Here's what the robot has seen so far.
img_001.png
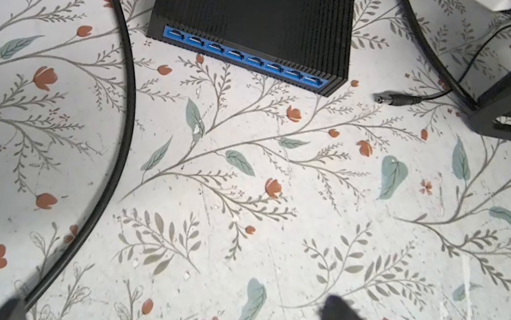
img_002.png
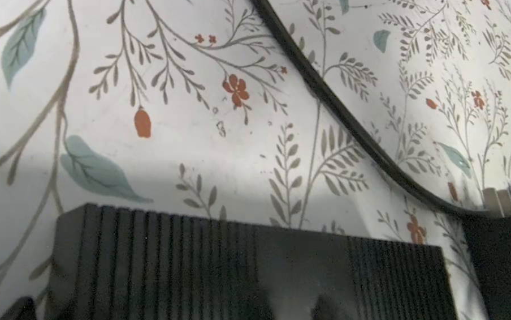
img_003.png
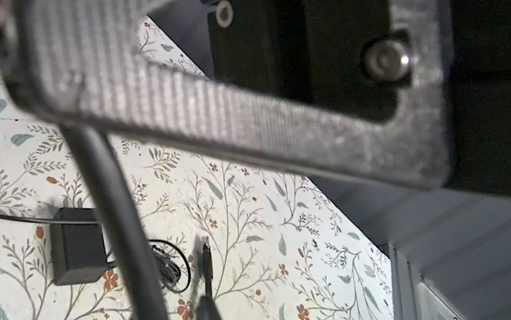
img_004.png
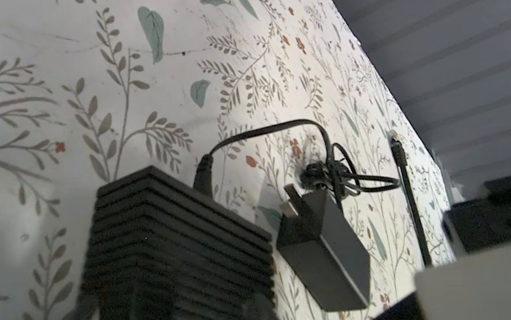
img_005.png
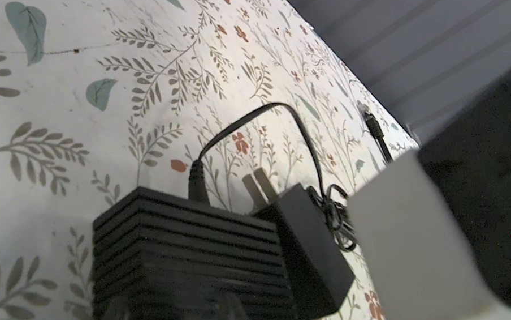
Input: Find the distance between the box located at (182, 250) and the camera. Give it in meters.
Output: 0.11
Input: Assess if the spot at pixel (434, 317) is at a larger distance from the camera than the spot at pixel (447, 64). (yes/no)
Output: no
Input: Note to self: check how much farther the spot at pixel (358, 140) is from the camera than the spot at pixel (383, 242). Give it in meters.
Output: 0.35
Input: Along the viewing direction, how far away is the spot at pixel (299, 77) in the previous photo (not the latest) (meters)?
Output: 0.33
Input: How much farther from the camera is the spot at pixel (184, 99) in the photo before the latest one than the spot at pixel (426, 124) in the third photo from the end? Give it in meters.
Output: 0.11
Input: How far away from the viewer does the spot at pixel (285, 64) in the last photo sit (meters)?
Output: 0.38
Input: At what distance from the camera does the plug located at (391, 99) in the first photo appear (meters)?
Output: 0.31
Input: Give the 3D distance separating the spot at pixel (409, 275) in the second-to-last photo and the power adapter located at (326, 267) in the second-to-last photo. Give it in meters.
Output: 0.20
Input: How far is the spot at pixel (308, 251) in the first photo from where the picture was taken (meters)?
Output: 0.27
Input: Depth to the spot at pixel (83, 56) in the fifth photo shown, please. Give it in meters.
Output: 0.16
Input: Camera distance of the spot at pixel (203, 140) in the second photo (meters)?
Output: 0.14
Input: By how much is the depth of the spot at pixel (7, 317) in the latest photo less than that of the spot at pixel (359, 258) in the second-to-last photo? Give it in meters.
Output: 0.14
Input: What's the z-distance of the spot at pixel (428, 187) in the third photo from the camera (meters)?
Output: 0.08
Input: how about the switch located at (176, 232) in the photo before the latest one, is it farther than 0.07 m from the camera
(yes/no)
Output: yes
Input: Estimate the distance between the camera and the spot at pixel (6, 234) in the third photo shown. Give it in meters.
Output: 0.27
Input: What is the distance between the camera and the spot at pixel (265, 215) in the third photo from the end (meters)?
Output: 0.53
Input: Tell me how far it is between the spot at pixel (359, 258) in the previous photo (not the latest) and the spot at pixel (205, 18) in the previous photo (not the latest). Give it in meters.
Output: 0.16
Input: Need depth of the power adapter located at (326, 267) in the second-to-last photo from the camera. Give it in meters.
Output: 0.21
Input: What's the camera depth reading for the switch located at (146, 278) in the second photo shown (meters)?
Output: 0.09
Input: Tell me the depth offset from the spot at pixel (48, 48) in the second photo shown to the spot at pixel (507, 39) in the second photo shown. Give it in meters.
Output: 0.27
